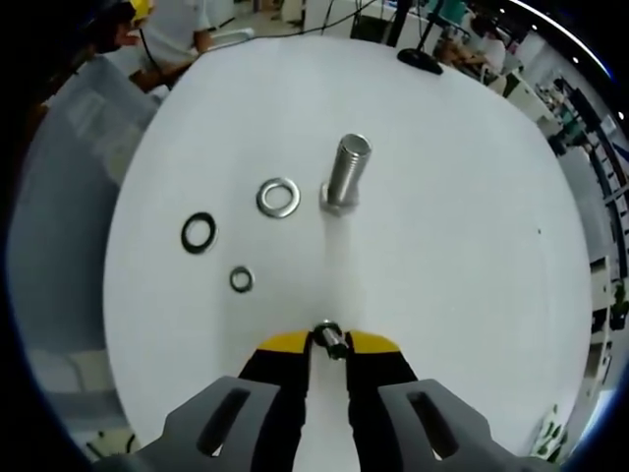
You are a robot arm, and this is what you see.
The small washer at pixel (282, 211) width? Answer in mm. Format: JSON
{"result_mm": 36}
